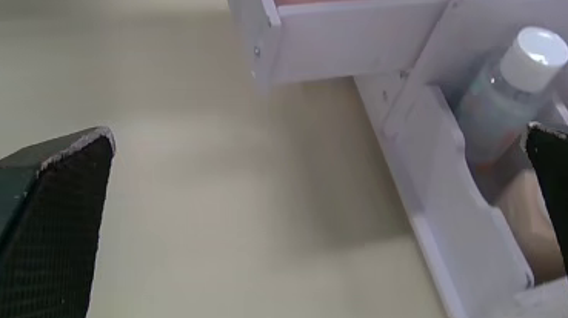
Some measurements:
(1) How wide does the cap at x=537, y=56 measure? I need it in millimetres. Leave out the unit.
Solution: 21
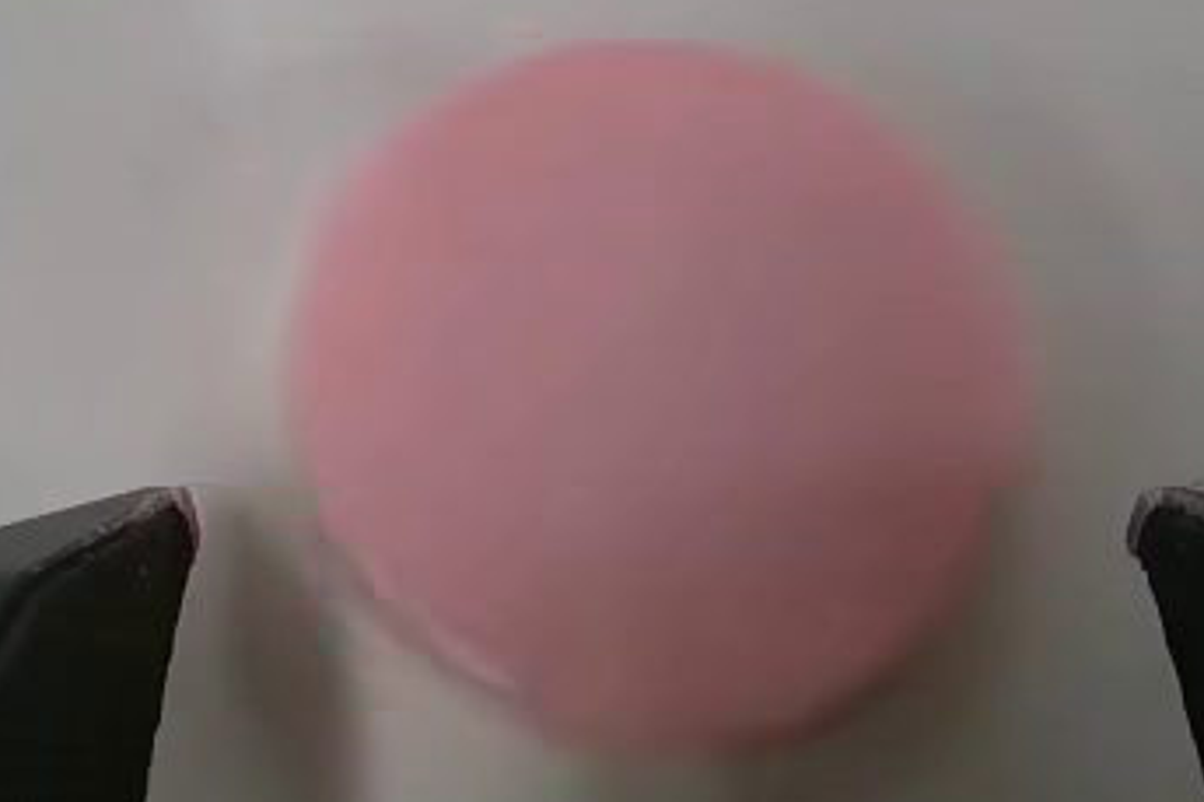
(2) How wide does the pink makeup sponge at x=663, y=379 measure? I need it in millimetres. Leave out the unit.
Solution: 51
